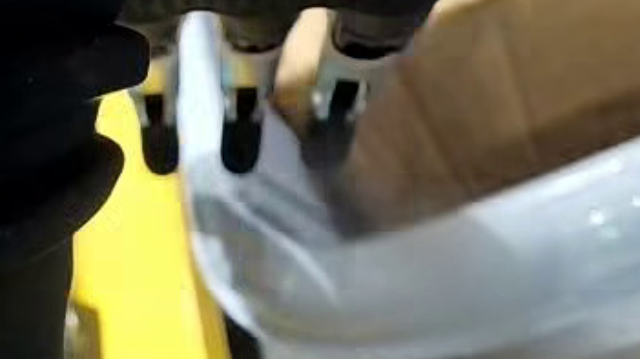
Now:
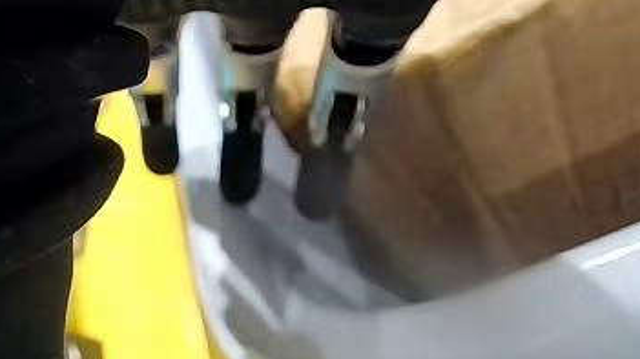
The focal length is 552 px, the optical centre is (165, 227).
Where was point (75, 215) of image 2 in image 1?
on the gripper
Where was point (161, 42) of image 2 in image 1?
on the gripper
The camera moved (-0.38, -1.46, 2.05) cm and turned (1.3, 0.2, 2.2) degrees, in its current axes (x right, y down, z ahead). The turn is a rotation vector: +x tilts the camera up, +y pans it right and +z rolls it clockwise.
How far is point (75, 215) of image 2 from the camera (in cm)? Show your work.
Match in image 1: it moves with the camera, so can't triangulate
Depth by eye ≈ 6.2 cm
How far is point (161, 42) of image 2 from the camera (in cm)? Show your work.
Match in image 1: it moves with the camera, so can't triangulate
Depth by eye ≈ 12.2 cm
